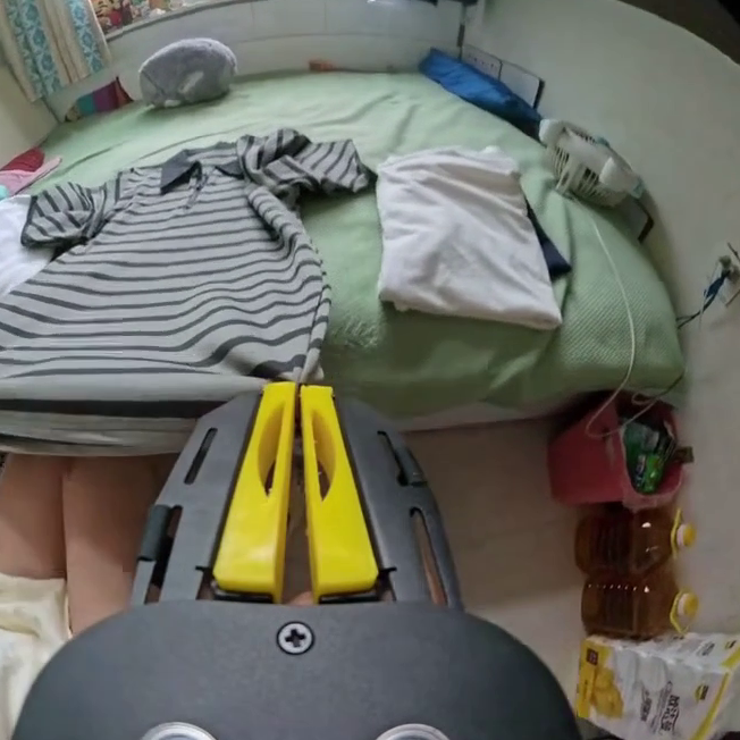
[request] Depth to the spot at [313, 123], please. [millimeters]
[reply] Around 761mm.
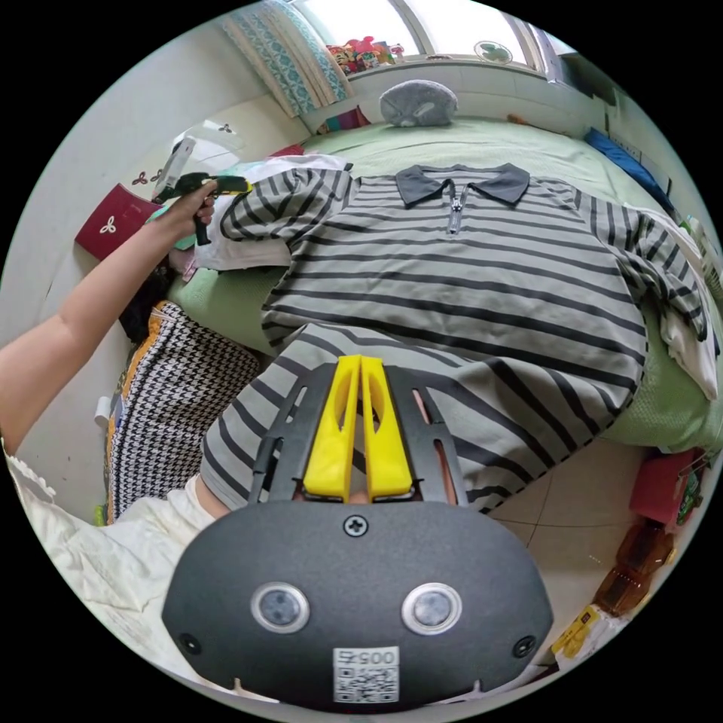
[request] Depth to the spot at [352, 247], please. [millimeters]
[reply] Around 340mm.
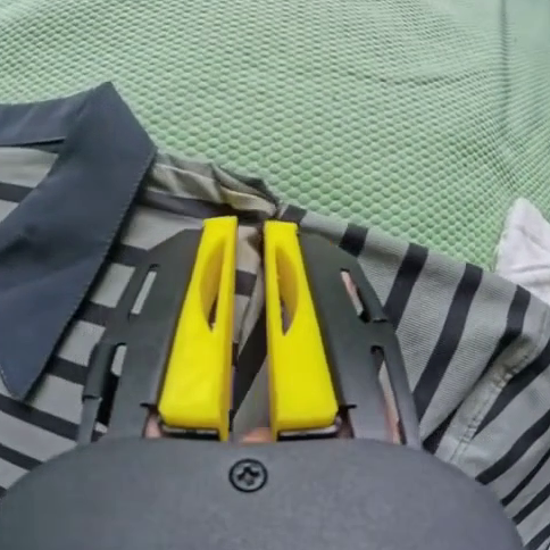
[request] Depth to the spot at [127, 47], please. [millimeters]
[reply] Around 188mm.
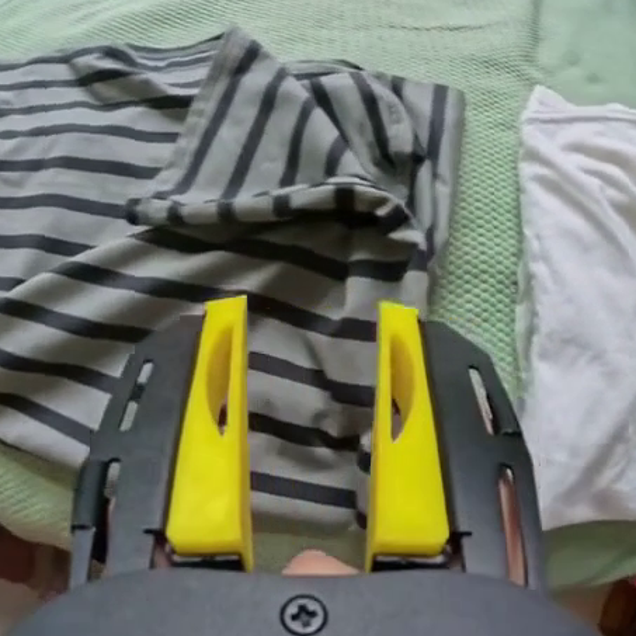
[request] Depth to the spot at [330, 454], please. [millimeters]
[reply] Around 249mm.
